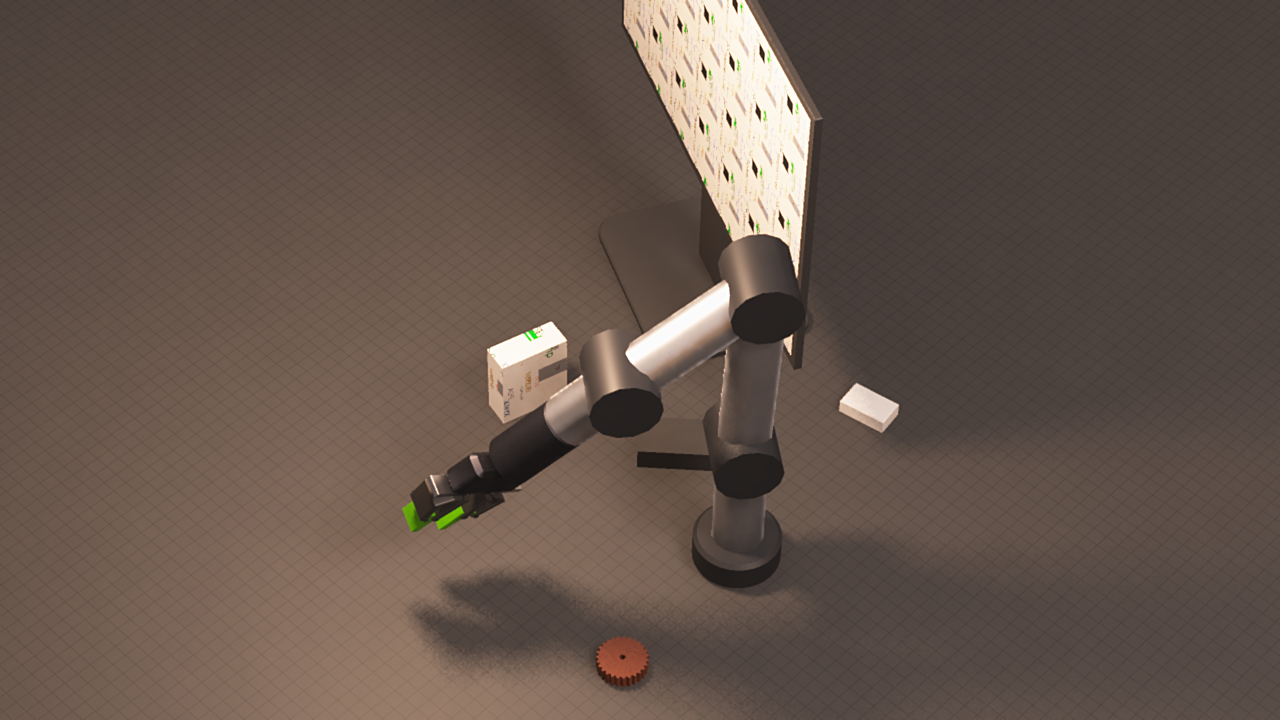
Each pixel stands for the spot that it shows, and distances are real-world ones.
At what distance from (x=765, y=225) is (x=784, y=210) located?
0.073 m

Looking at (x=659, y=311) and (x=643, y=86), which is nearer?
(x=659, y=311)

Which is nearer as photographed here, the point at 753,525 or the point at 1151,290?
the point at 753,525

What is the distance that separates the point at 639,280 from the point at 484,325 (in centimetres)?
16.9

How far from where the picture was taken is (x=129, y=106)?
314.4cm

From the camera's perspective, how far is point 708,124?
2.805 meters

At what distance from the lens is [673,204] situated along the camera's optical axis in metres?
3.039

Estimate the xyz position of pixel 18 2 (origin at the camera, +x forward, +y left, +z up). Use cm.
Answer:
(325.9, 70.9, 40.8)

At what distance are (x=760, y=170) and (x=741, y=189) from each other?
0.258 ft

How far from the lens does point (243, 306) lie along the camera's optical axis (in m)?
2.942

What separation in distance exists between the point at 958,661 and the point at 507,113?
33.97 inches

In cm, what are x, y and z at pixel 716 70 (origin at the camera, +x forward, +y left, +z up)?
(273.5, -7.3, 27.7)

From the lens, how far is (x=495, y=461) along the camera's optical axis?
100.10 inches

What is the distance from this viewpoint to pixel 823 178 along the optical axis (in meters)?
3.085

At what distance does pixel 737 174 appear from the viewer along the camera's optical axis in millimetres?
2746

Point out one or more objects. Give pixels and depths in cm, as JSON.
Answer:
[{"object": "box", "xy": [526, 371], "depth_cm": 280.2}, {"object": "gear", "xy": [622, 661], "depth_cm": 262.6}]

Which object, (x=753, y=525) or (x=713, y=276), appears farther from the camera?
(x=713, y=276)

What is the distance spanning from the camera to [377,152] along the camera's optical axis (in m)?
3.101
